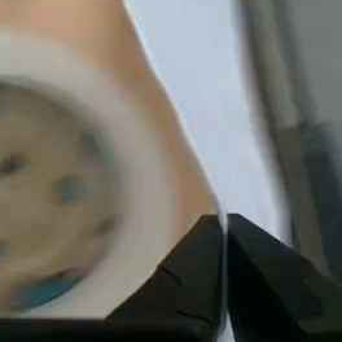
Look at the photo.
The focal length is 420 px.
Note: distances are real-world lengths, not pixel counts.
The spot at pixel <153, 110> and the spot at pixel <78, 69> are 10 centimeters apart.
The spot at pixel <153, 110> appears at a camera distance of 49 centimeters.
The photo places the spot at pixel <11, 302> at a depth of 36 centimeters.
